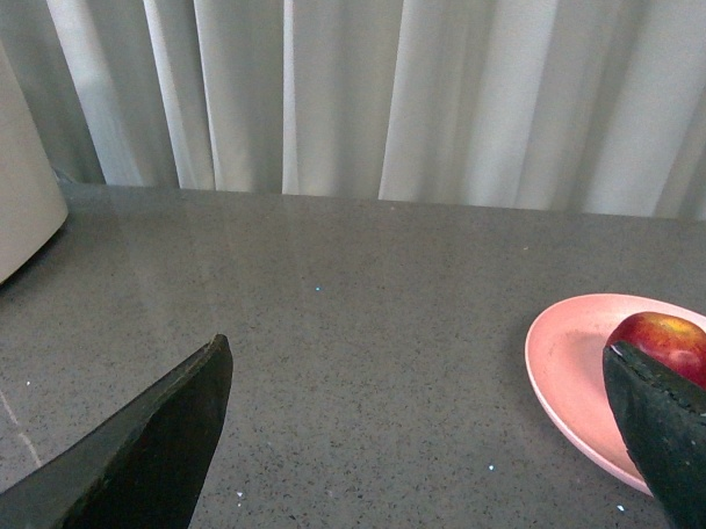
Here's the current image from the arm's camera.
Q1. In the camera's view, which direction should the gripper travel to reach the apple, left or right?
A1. Right.

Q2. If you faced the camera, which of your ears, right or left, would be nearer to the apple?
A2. Left.

